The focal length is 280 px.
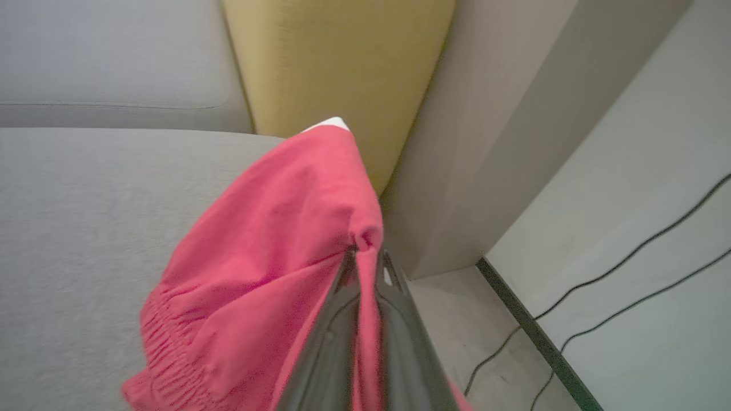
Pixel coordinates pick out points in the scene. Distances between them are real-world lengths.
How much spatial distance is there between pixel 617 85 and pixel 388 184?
45.7 centimetres

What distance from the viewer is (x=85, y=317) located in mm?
175

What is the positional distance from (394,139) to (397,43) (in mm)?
179

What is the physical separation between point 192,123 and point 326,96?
0.235 m

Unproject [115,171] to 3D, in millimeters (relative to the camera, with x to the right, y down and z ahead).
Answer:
(-253, -57, 275)

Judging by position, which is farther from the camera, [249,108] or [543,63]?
[249,108]

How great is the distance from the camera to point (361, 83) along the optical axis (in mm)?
471

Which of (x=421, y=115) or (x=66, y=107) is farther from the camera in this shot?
(x=421, y=115)

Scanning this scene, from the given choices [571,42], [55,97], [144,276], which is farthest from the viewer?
[55,97]

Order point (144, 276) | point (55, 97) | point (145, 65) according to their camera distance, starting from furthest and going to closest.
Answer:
point (145, 65), point (55, 97), point (144, 276)

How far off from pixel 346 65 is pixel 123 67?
388 millimetres

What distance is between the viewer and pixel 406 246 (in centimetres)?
68.4

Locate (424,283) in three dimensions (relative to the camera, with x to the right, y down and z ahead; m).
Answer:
(0.155, 0.149, 0.752)

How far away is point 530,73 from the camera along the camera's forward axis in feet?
1.240

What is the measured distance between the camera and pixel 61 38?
1.518 feet

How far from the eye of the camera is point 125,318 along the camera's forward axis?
18.3 cm

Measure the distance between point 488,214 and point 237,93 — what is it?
57.1cm

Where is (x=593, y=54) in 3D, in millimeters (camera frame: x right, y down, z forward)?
(309, -237, 368)

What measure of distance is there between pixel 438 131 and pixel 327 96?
217mm

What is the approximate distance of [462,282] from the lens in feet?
2.618

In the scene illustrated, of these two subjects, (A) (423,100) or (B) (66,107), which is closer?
(B) (66,107)

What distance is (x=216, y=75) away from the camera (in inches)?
22.25

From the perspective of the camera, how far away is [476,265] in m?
0.832
